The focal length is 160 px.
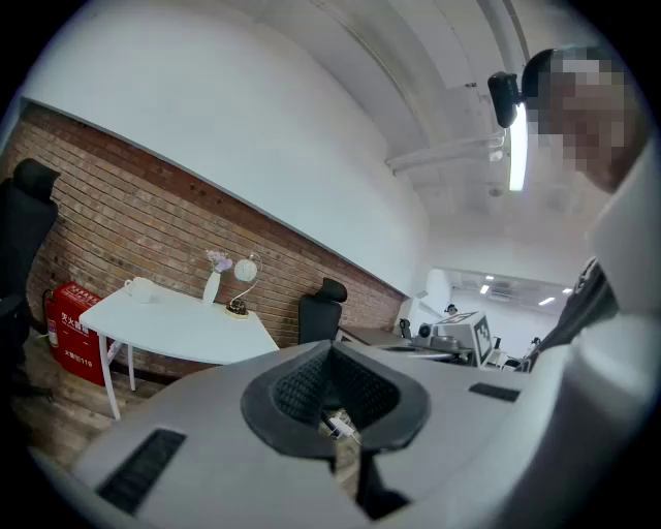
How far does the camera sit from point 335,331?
4.722 ft

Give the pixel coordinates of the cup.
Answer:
(137, 289)

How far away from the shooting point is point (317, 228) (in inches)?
47.18

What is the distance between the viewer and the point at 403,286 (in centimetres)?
236.9

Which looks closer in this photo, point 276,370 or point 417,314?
point 276,370

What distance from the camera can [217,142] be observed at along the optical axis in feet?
2.140

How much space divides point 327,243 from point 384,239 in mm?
896

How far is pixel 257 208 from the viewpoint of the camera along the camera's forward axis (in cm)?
90.9

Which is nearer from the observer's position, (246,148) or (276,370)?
(276,370)

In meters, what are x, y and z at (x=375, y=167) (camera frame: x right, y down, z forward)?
(0.515, -1.114, 1.600)

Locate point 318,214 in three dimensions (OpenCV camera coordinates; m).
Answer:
(-0.096, -0.392, 1.191)

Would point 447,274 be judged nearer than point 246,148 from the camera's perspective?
No

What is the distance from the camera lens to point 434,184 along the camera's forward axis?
6.865ft

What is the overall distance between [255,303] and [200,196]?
82.0cm

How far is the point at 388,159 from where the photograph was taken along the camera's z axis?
1688 millimetres

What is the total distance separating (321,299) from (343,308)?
444 millimetres

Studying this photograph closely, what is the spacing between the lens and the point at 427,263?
2681 mm

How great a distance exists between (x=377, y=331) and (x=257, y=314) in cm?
166.6
